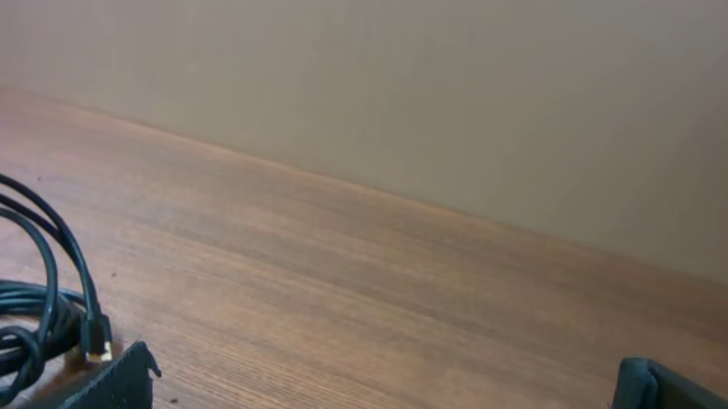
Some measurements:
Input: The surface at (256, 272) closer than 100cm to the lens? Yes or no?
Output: Yes.
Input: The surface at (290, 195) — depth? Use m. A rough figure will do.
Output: 0.59m.
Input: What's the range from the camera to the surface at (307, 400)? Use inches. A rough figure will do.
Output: 13in.
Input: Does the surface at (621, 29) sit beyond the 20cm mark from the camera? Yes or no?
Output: Yes.
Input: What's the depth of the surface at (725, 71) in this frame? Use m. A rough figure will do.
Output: 0.49m.
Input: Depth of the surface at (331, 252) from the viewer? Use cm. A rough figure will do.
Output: 49cm.
